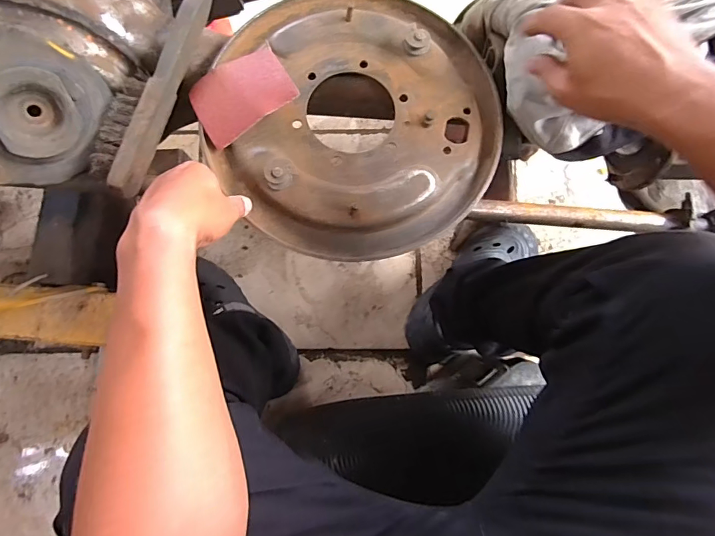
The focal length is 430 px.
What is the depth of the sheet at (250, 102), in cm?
44.0
